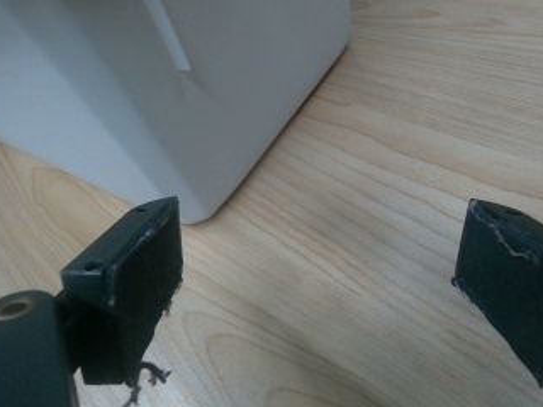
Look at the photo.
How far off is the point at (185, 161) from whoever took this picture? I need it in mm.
141
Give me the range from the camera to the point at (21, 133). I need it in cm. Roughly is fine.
19
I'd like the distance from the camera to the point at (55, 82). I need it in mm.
111
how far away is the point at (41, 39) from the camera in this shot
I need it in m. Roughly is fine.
0.10
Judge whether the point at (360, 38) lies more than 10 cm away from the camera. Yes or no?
Yes
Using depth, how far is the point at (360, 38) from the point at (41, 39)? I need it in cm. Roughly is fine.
18
